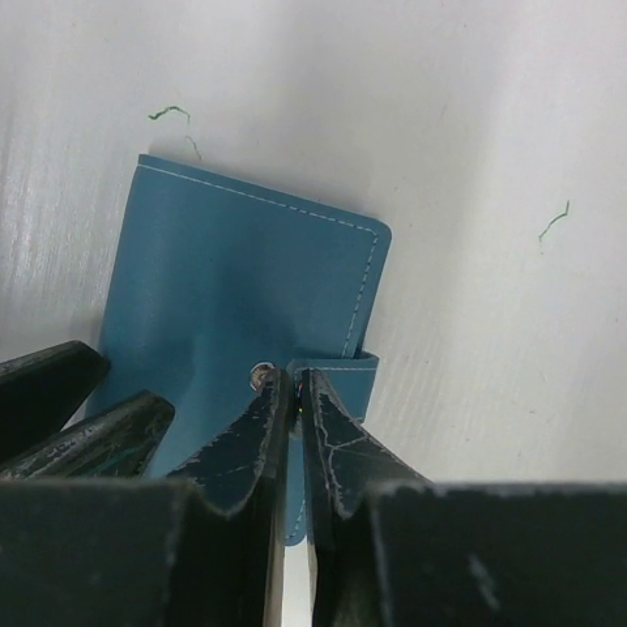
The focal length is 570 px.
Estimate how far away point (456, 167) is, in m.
0.184
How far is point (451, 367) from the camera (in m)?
0.201
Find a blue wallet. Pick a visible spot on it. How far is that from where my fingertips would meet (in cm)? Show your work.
Where the fingertips would meet: at (294, 379), depth ~ 15.0 cm
Blue wallet: at (247, 274), depth ~ 16.1 cm
Ahead = object depth - fingertip depth = 16.1 - 15.0 = 1.1 cm
Right of the fingertips ~ -1.3 cm
Down from the fingertips ~ -2.8 cm
Total distance = sqrt(ahead**2 + right**2 + down**2) = sqrt(1.1**2 + (-1.3)**2 + (-2.8)**2) = 3.3 cm
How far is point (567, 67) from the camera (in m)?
0.187
